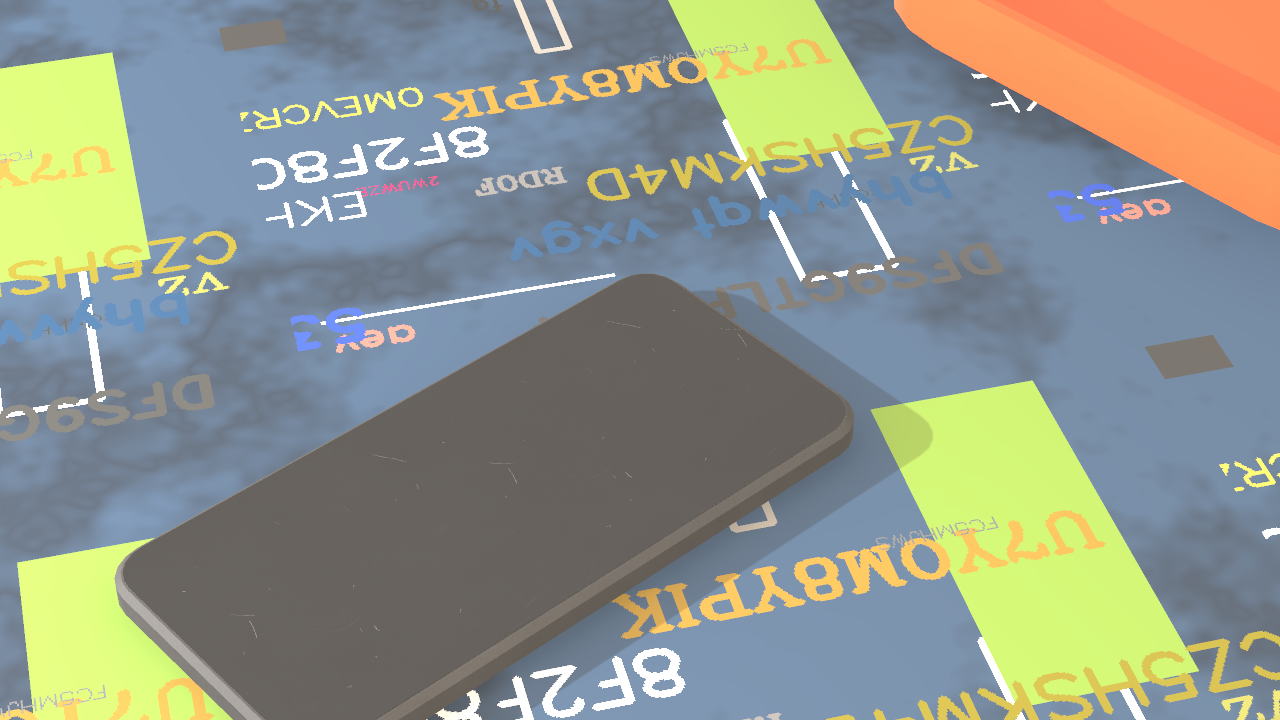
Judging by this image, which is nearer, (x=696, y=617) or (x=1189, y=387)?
(x=696, y=617)

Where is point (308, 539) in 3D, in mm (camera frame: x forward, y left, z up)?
(562, 72, -39)

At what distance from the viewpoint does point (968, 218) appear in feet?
2.172

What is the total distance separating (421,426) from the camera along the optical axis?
59.0 cm

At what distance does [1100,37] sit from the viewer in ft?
2.361

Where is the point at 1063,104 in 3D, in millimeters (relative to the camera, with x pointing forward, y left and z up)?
(694, -114, 69)

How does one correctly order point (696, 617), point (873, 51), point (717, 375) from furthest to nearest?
point (873, 51), point (717, 375), point (696, 617)

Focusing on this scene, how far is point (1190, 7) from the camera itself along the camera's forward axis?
731mm

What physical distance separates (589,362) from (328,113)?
5.33 inches

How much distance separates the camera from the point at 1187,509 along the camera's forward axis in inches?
22.83

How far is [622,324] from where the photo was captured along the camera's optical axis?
2.026 ft

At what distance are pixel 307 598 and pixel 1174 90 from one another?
29.1 cm

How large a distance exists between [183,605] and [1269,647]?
230 millimetres

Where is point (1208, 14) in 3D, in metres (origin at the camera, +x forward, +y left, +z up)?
(0.728, -0.160, 0.097)

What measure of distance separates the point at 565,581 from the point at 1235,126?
0.223 meters

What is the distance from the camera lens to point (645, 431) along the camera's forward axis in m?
0.588

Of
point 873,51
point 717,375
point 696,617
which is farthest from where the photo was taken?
point 873,51

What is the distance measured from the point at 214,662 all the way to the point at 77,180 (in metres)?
0.189

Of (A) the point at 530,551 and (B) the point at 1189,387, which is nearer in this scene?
(A) the point at 530,551

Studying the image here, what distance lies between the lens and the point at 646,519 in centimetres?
56.7

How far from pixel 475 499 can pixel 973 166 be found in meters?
0.183

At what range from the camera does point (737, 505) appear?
1.878 feet
